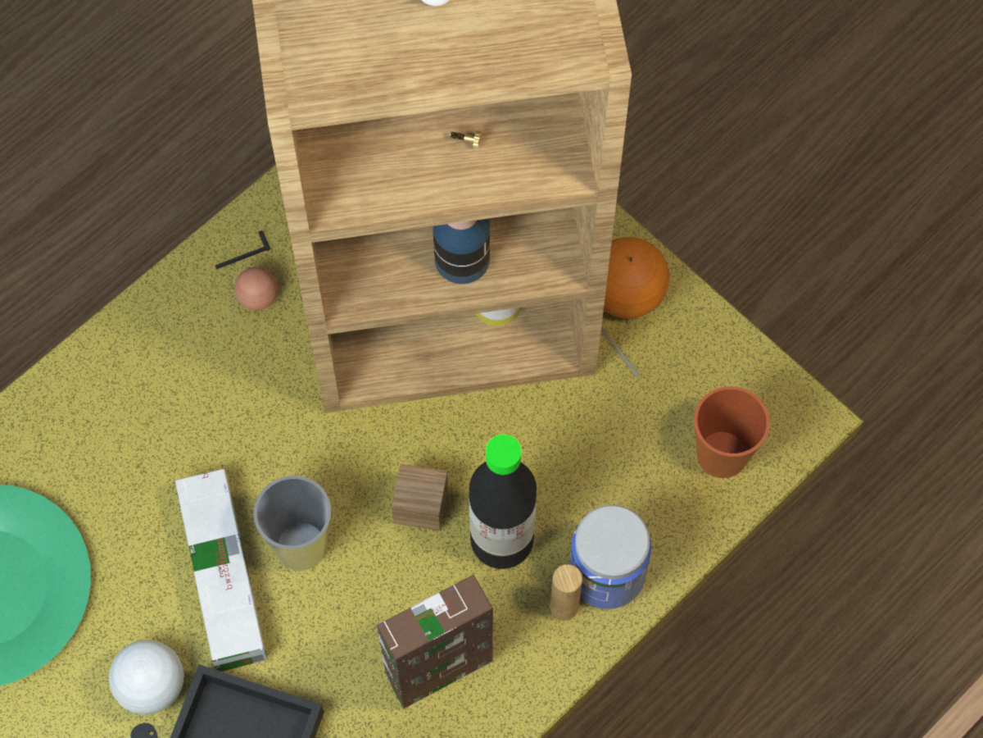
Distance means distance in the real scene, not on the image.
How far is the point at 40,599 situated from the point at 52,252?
1.037 m

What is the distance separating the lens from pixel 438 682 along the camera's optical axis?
185.7 cm

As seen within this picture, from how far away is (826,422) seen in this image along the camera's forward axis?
1987mm

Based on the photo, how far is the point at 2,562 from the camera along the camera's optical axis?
1926mm

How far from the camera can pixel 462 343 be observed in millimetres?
2002

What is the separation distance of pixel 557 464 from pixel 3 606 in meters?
0.536

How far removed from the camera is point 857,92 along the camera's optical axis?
2961mm

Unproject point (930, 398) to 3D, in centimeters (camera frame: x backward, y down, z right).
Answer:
(-277.2, 3.9, 59.4)

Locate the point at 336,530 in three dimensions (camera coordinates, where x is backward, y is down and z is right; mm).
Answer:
(-1943, 153, -147)

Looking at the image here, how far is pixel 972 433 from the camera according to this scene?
275.2 cm

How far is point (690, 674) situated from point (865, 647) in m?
0.228

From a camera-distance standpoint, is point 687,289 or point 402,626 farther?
point 687,289

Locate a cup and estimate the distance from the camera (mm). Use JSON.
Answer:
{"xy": [729, 430], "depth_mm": 1973}

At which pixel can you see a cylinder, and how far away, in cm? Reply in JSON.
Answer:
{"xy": [565, 592], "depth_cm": 182.6}

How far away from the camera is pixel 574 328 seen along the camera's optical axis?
6.524ft

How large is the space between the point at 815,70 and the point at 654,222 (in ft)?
1.137

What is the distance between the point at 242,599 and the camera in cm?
187.7

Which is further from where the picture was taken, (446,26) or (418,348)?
(418,348)

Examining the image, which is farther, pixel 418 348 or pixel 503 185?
pixel 418 348
